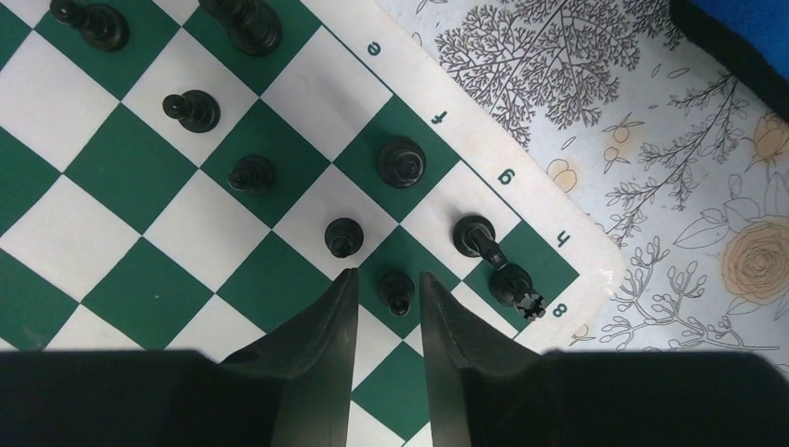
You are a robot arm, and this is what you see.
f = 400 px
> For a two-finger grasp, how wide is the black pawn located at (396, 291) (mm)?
15 millimetres.
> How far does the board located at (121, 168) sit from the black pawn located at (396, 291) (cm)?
12.0 centimetres.
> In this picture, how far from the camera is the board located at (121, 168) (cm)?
15.5 centimetres.
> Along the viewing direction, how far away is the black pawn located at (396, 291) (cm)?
16.6 centimetres.
